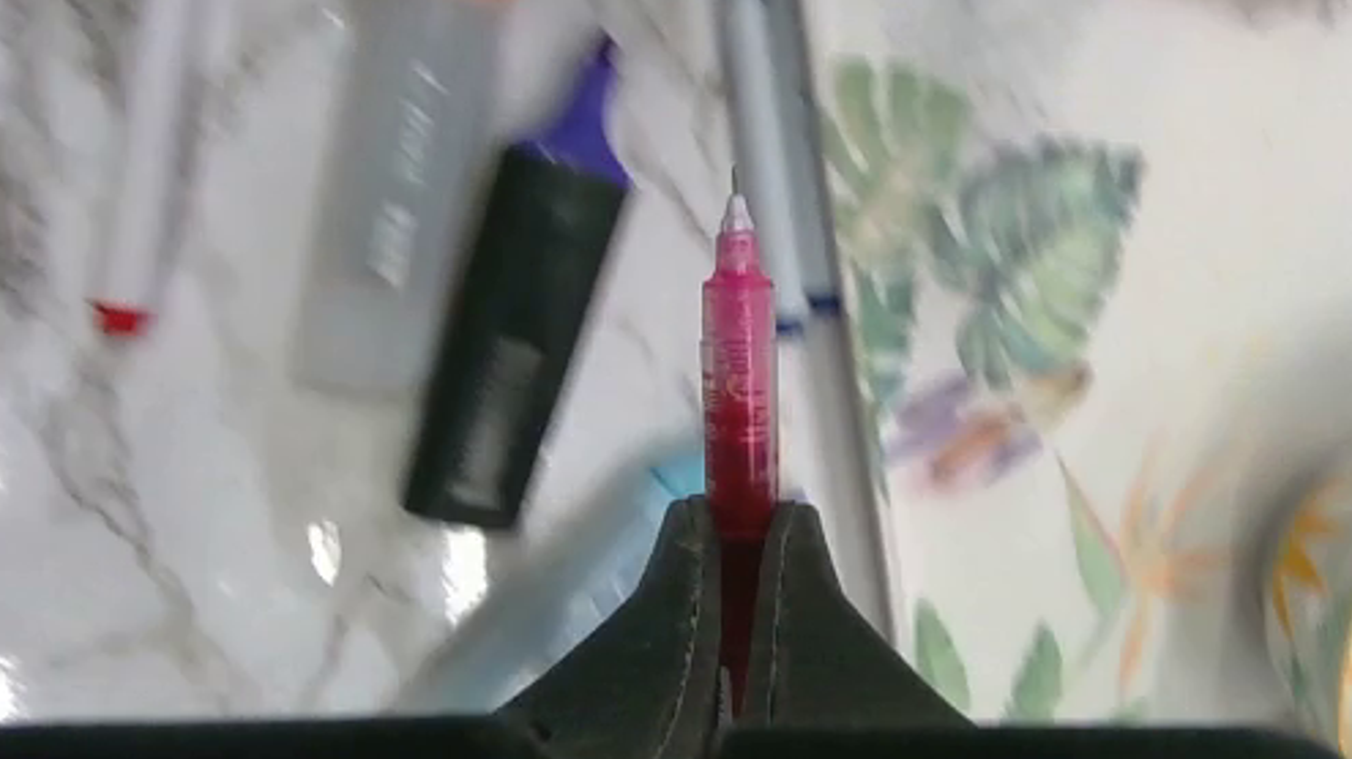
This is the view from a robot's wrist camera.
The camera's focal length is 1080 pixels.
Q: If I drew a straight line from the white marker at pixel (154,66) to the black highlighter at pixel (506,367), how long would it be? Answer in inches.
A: 3.1 inches
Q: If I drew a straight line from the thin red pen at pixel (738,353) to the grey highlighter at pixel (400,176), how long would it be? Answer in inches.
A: 3.6 inches
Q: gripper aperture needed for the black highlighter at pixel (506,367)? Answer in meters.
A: 0.024 meters
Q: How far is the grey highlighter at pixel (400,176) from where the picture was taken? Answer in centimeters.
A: 19.0 centimeters
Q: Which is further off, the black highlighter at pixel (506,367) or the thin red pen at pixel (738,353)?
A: The black highlighter
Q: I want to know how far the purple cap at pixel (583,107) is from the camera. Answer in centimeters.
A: 20.3 centimeters
